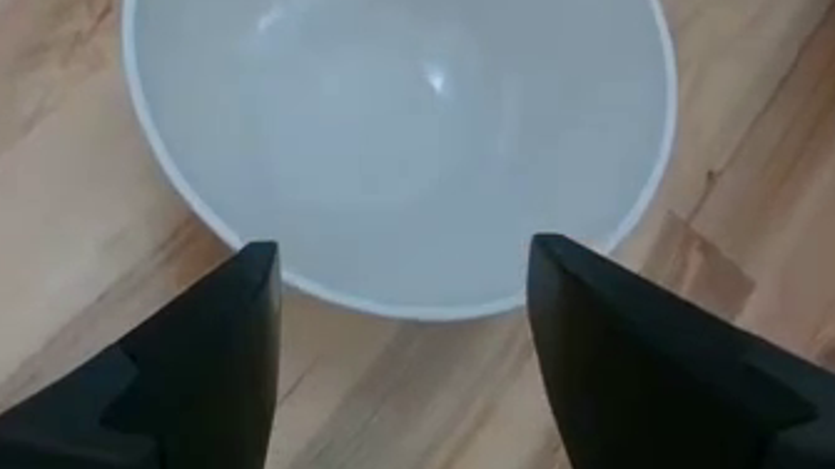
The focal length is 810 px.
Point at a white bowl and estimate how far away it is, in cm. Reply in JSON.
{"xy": [400, 48], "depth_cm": 28.5}
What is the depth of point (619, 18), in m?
0.240
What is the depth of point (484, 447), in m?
0.250
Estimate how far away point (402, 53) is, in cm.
28.4
